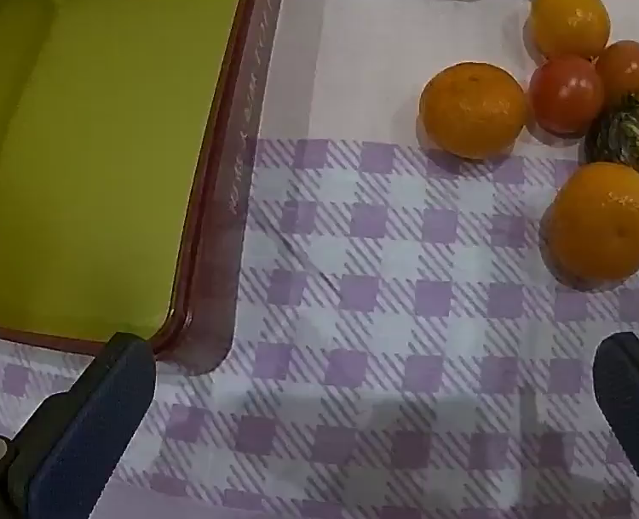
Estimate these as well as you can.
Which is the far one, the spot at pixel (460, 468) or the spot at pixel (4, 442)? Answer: spot at pixel (460, 468)
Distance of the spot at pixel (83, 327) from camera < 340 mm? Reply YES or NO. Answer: YES
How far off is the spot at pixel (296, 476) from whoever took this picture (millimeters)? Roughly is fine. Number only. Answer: 166
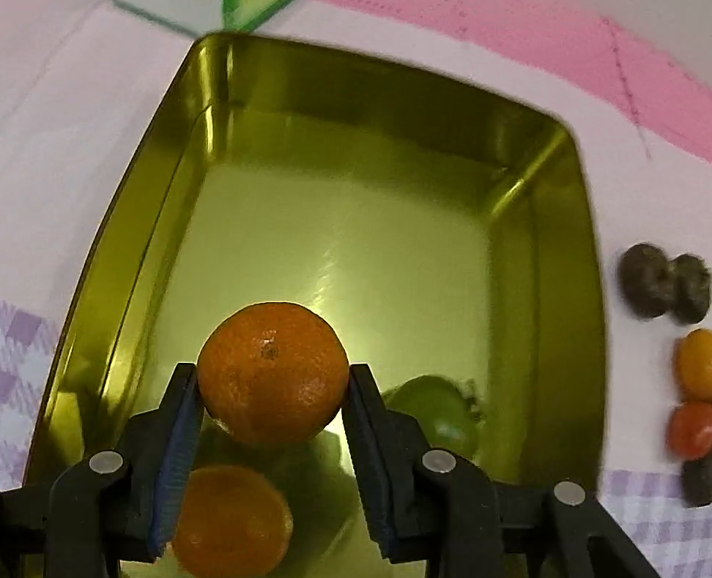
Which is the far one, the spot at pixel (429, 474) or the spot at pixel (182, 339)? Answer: spot at pixel (182, 339)
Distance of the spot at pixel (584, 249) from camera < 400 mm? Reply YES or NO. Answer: YES
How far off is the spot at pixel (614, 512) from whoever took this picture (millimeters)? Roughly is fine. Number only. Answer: 177
